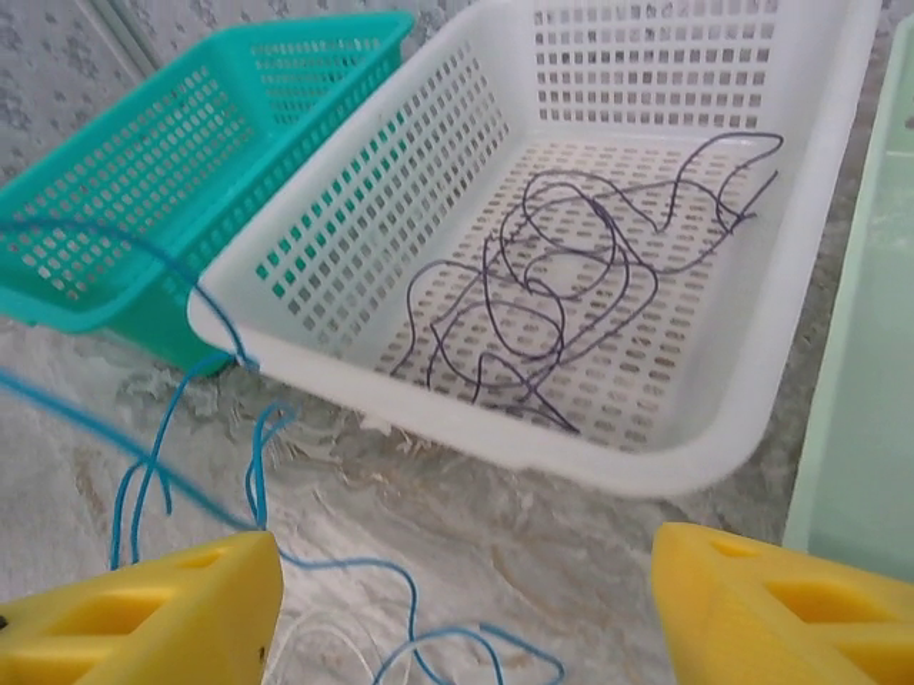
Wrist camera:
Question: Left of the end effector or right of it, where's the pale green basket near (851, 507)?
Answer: Right

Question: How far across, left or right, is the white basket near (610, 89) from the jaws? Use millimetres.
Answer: 113 millimetres right

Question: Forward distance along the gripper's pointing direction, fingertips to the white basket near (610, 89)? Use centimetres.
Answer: Around 38.4 centimetres

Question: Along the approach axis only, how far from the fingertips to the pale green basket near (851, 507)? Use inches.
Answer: Around 4.4 inches

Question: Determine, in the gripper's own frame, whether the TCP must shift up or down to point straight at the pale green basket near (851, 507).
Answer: Down

